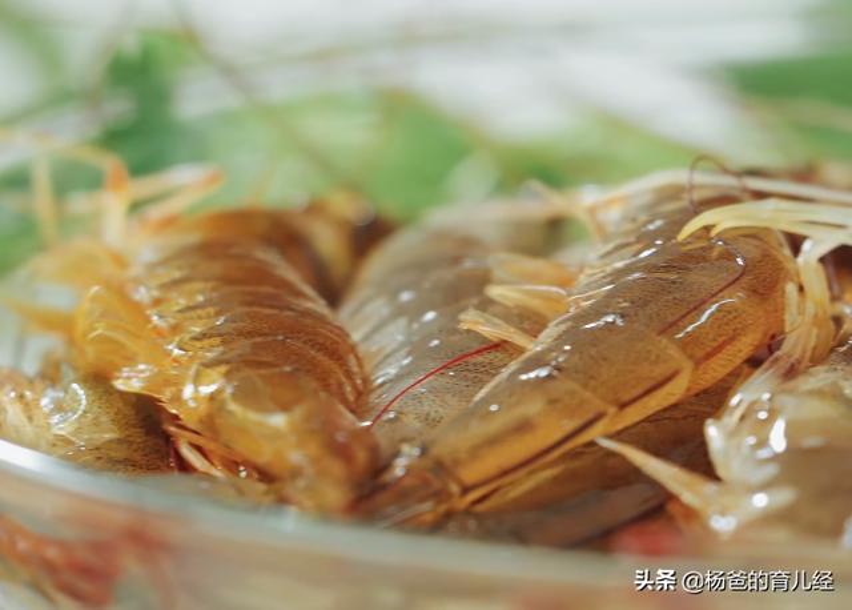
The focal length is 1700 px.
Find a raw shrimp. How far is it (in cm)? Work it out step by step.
Position in the image: (602, 358)
Edges: (390, 518), (770, 231)
Apparent span = √((770 - 390)² + (518 - 231)²) = 476 px
True span ≈ 7.5 cm
Depth = focal length × true span / apparent span = 1700 × 7.5 / 476 = 26.8 cm
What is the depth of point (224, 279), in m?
0.324
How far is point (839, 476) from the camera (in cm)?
24.6
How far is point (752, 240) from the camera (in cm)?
29.1
